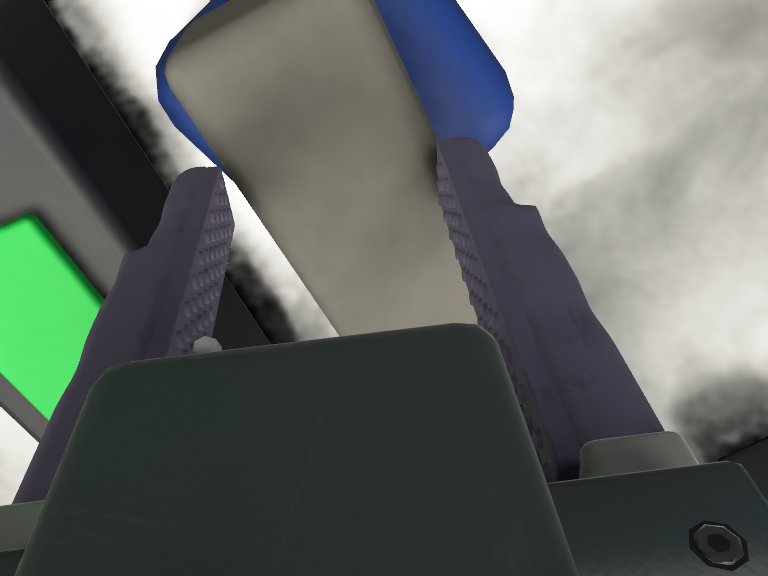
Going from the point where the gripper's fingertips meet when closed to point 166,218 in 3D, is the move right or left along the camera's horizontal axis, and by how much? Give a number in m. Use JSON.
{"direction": "left", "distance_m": 0.033}

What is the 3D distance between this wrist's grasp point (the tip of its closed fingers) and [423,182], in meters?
0.023

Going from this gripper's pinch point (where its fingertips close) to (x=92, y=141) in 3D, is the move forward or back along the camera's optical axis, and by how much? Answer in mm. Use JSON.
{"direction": "forward", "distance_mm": 32}

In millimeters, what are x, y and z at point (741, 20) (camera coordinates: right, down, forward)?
(121, -90, 226)

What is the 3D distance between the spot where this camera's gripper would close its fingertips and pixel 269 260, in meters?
0.105

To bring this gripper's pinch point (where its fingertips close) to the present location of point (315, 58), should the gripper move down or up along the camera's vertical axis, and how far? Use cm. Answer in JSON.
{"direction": "up", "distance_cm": 2.5}

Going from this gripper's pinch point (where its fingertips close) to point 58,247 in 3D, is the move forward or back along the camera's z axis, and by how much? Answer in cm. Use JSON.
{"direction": "forward", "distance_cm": 2.8}

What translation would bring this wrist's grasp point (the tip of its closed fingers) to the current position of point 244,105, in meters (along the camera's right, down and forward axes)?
(-0.019, -0.016, -0.013)

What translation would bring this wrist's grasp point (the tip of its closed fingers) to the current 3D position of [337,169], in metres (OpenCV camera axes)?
(0.001, -0.003, -0.002)

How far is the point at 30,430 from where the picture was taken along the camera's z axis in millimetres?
238

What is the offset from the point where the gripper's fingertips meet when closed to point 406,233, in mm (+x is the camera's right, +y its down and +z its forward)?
(18, 12, 10)

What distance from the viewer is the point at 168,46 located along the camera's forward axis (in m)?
0.197

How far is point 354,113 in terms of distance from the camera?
156mm

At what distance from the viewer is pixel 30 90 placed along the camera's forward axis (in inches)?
6.94

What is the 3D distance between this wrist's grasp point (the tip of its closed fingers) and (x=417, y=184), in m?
0.021

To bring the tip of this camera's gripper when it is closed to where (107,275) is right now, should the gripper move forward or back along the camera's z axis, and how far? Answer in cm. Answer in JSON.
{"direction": "forward", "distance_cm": 3.8}

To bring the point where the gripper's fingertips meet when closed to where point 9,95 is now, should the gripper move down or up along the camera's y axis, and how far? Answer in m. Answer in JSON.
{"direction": "up", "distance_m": 0.024}

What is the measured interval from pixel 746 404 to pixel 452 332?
0.340m

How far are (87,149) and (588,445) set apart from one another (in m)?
0.169

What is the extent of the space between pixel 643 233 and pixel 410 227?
13.8cm
